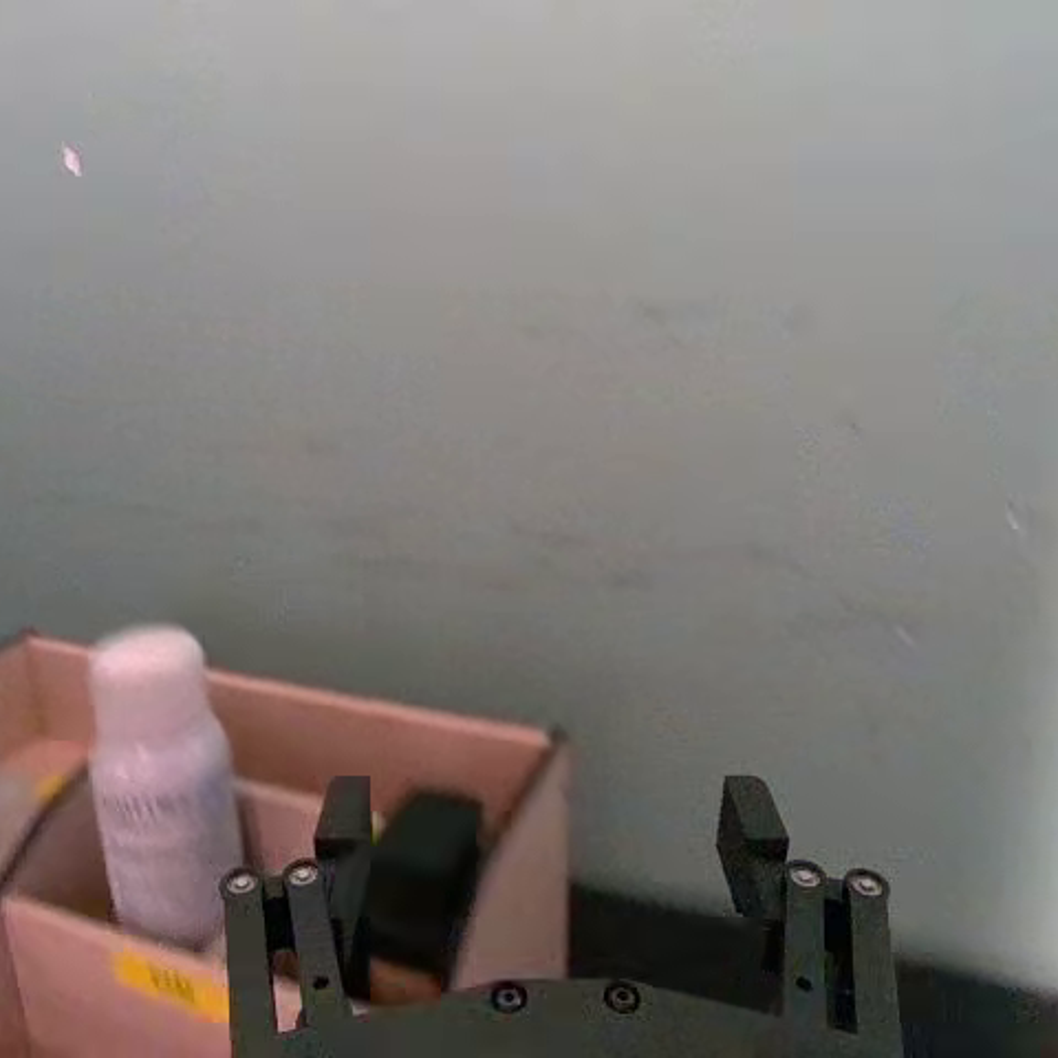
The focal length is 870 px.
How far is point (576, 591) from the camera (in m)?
0.414
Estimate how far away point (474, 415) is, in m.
0.405
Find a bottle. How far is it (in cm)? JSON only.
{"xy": [162, 759], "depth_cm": 27.5}
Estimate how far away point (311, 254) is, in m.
0.409
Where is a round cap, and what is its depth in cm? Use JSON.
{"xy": [146, 671], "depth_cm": 26.9}
